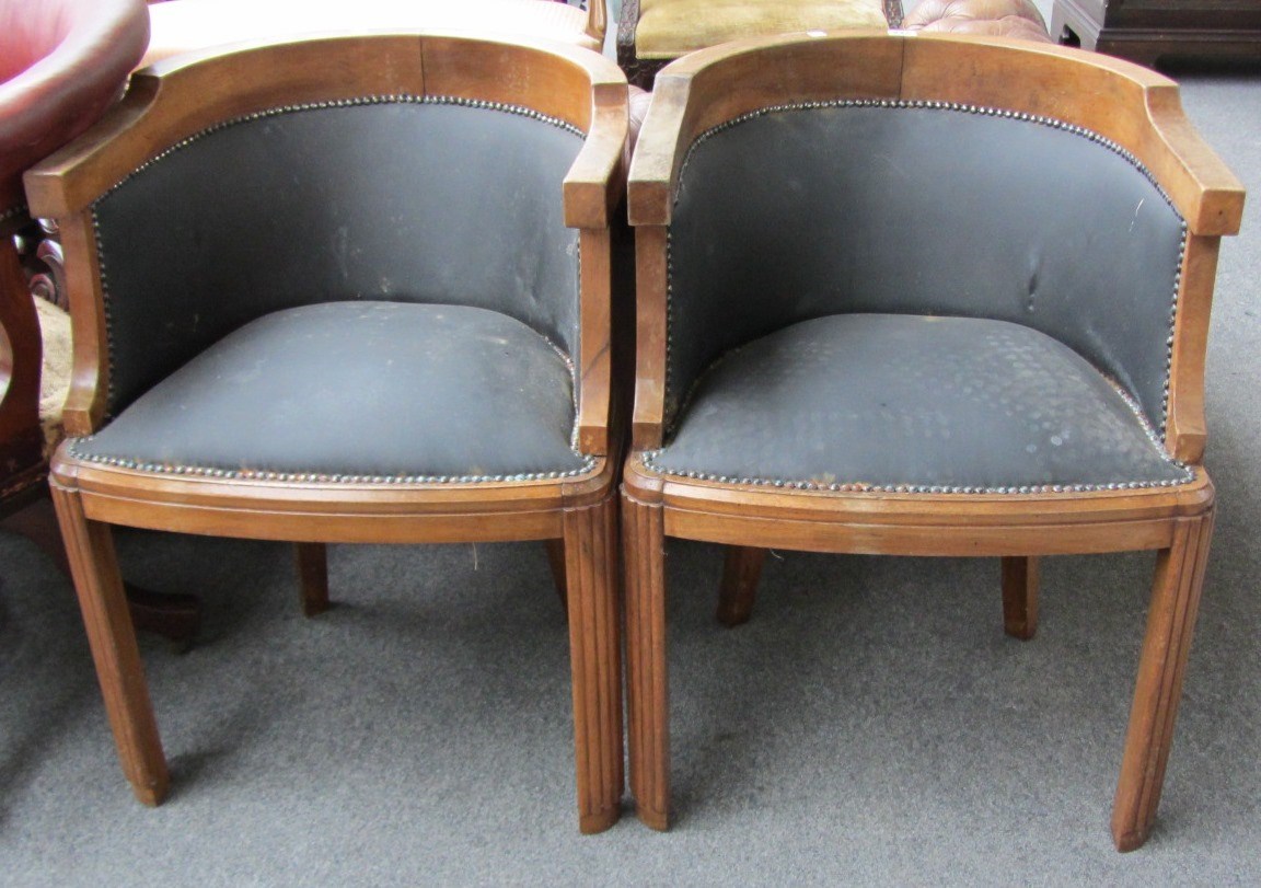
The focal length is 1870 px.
Please tell me the depth of the black leather seat cushion @ <913, 413> as seen from the camera. (in metres) 1.67
is the wooden chair frame @ <926, 514> further away than 3m from cam Nope.
I'd like to know the distance between the black leather backrest upholstery @ <921, 232> and the wooden chair frame @ <926, 514>. (in metres) 0.37
What's the distance to the curved wooden backrest @ <897, 181> from the camera position? (in metres) 1.87
Estimate the distance from the camera to the black leather backrest upholstery @ <921, 232>. (in metres) 1.88
i need the depth for the spot at <258, 217>
(in metres) 1.87
